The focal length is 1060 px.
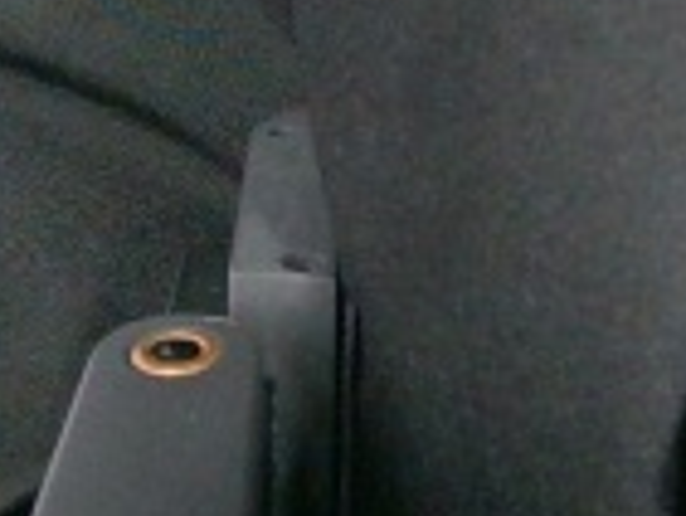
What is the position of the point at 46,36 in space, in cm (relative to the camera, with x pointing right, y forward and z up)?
(-4.9, 17.4, 3.7)

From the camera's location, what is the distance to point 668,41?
7.6 centimetres

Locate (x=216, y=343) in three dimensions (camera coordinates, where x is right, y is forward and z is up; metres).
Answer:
(-0.010, 0.081, -0.006)

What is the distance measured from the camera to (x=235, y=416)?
0.236ft

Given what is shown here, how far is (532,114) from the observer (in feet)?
0.248

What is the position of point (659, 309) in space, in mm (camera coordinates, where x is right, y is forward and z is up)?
(23, 77, -4)

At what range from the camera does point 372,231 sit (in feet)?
0.274

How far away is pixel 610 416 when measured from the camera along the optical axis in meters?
0.077

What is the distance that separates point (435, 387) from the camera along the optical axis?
0.081 metres

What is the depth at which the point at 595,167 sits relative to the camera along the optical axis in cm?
7.6

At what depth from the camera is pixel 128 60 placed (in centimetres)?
17.5

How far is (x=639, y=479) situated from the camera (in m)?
0.077

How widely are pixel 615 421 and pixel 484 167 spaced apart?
2.1cm
